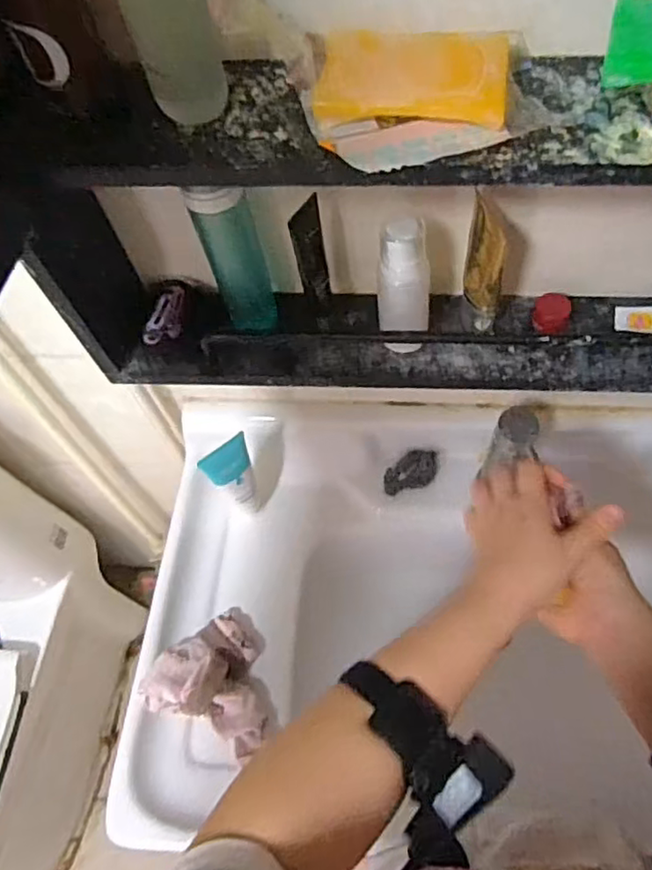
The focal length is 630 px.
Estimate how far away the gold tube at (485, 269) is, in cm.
51.7
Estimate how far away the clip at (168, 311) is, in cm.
59.5
